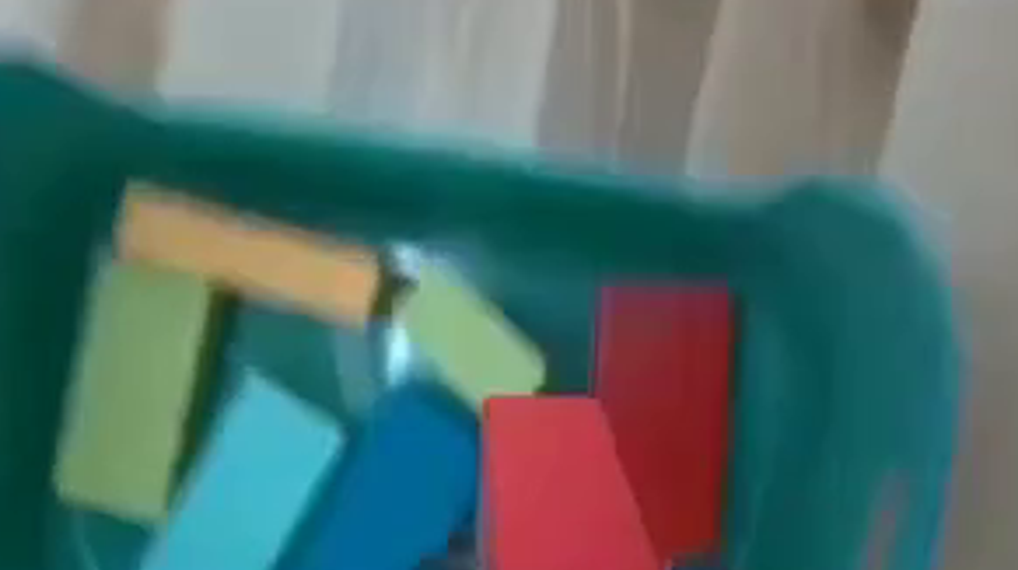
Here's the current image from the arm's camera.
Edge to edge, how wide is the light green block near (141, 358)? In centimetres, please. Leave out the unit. 3.0
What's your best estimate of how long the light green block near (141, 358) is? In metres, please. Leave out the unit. 0.061
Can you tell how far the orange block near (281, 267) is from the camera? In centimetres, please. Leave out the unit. 25.4
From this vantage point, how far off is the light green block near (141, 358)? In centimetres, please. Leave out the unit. 27.2
